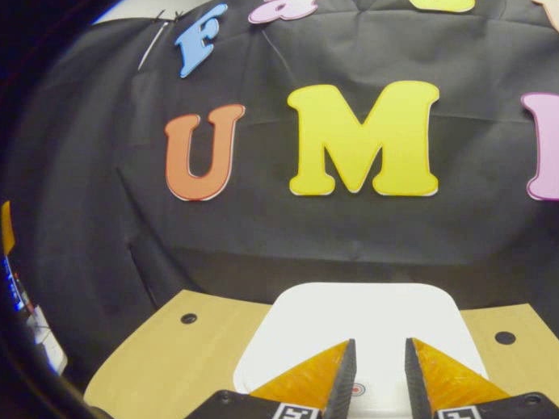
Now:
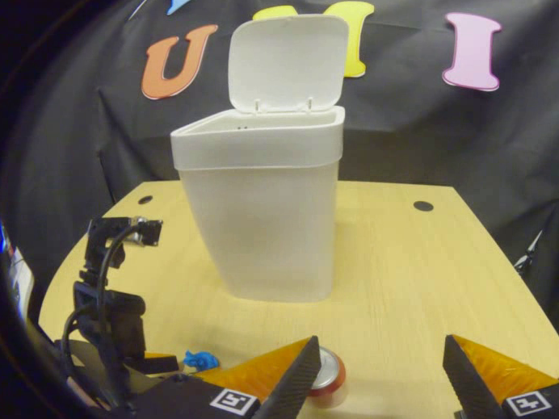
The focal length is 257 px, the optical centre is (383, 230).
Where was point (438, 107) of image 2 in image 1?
[521, 229]
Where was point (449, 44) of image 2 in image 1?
[531, 142]
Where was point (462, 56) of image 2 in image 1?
[546, 158]
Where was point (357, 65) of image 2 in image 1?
[428, 180]
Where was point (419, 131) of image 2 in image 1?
[501, 255]
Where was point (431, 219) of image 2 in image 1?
[515, 353]
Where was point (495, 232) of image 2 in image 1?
out of view
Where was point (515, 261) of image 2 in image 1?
out of view
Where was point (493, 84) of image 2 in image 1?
out of view
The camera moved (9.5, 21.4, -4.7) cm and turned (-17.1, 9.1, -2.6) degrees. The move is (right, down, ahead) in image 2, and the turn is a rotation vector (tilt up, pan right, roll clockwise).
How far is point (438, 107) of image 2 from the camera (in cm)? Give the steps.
In image 1: (521, 229)
Lens distortion: too large to triangulate
Depth ≈ 61.9 cm
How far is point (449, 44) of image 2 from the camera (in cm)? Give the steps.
In image 1: (531, 142)
Lens distortion: too large to triangulate
Depth ≈ 49.5 cm
